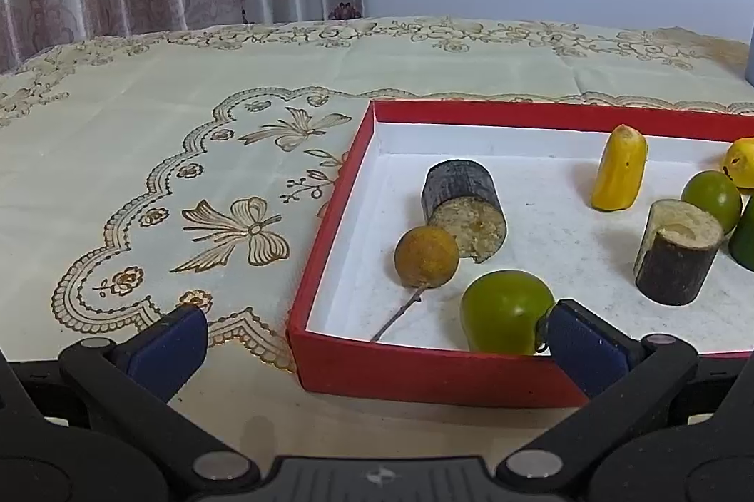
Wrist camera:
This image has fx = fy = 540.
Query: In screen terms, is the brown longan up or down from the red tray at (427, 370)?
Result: up
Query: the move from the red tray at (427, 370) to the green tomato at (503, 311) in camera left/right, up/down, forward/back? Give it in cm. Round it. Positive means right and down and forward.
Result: (3, -2, 1)
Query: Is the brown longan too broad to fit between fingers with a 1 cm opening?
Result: Yes.
